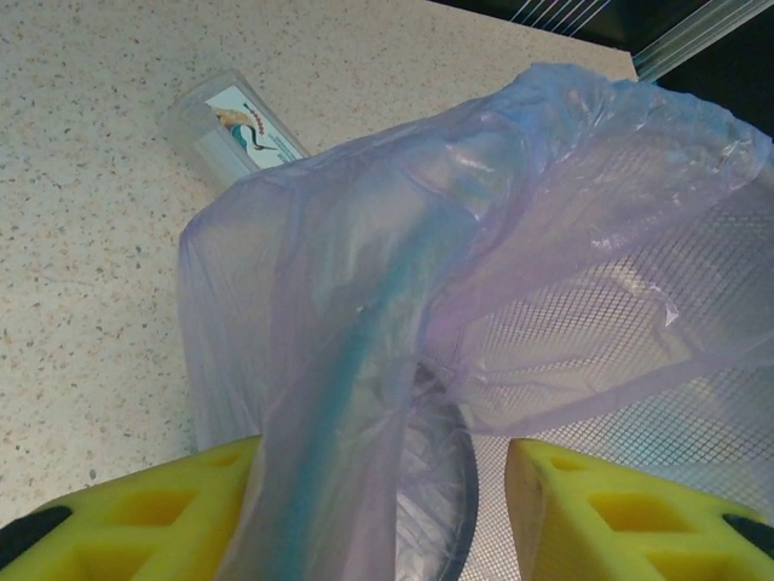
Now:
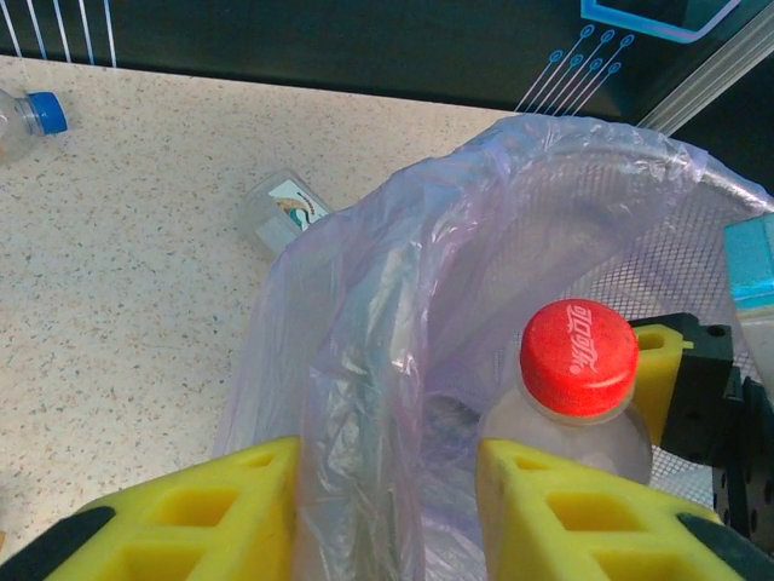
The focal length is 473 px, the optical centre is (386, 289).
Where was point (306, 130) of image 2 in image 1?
[262, 17]
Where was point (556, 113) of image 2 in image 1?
[556, 30]
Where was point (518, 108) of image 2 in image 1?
[514, 17]
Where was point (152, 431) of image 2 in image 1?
[58, 382]
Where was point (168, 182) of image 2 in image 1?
[79, 68]
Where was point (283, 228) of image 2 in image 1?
[225, 146]
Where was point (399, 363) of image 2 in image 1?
moved
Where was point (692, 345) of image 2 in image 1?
moved
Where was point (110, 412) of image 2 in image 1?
[3, 358]
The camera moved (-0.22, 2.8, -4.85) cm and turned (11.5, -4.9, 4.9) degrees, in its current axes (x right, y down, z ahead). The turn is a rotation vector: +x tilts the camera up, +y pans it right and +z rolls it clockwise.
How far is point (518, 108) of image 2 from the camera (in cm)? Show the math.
Same point in image 1: (514, 17)
Lens distortion: small
Corrected for the turn = (514, 17) rotated by (-11.5, 4.9, -4.9) degrees = (526, 116)
Disparity in x = 526 - 518 = 8 px, too small to triangulate
Depth by eye ≈ 66.7 cm
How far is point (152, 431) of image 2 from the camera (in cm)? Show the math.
Same point in image 1: (58, 382)
Lens distortion: small
Corrected for the turn = (58, 382) rotated by (-11.5, 4.9, -4.9) degrees = (109, 505)
Disparity in y = 505 - 431 = 74 px
Pixels from centre = 505 - 289 = 216 px
Depth = (focal length · move down - pixels from centre · move ahead) / disparity = (473 · 2.8 - 216 · (-4.85)) / 74 = (1324.4 - (-1047.6)) / 74 = 2372 / 74 = 32.1 cm
